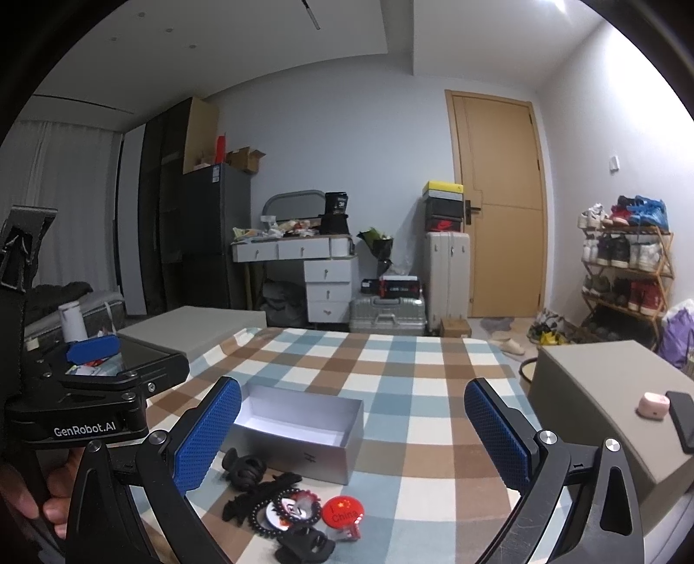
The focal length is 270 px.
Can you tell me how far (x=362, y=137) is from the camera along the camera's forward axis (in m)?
2.025

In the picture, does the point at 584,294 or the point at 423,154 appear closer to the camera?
the point at 584,294

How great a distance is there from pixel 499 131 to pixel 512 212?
0.782m

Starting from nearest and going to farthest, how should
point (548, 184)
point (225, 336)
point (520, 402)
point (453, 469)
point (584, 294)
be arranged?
point (453, 469) < point (520, 402) < point (225, 336) < point (584, 294) < point (548, 184)

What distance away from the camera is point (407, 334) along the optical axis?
5.308 ft

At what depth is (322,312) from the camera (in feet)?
6.438

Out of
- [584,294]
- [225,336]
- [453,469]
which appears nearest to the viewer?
[453,469]

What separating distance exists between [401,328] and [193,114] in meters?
2.750

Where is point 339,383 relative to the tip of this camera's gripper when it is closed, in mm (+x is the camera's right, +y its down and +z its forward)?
(-29, 118, 360)

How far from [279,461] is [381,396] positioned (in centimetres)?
22.4

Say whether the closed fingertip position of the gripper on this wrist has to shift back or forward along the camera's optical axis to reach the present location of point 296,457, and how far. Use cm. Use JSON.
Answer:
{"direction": "forward", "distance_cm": 12.6}

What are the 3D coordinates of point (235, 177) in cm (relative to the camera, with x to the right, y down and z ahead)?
(-104.0, -108.0, 199.1)

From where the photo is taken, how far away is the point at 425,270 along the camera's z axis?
6.387 ft

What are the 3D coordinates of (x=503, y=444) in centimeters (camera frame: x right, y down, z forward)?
(5.1, 4.9, 7.1)

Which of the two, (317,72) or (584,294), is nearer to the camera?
(584,294)

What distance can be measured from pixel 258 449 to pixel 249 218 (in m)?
2.430

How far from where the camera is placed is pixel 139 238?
84.27 inches

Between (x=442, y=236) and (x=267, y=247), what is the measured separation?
1250 mm

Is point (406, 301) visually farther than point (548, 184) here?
No

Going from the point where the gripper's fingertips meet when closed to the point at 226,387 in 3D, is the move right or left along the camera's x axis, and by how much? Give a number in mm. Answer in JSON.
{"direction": "left", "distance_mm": 53}

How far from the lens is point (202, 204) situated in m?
1.874

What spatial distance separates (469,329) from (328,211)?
4.070 ft

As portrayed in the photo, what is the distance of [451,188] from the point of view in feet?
5.472

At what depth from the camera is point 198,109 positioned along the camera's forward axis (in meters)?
1.828

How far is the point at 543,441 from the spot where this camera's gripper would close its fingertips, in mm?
91

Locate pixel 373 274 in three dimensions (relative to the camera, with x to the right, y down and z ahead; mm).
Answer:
(158, -223, 2244)

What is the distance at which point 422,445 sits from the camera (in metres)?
0.313
